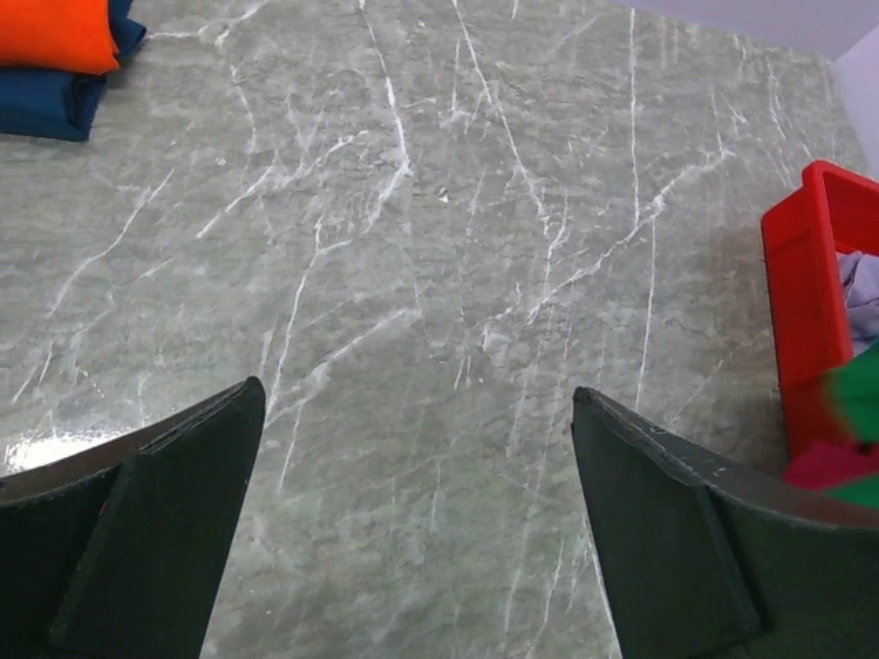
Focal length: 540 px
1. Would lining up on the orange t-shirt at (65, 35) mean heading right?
No.
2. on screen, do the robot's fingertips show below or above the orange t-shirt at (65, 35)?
Below.
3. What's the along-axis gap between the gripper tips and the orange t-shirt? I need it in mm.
Approximately 281 millimeters.
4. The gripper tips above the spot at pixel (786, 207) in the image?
No.
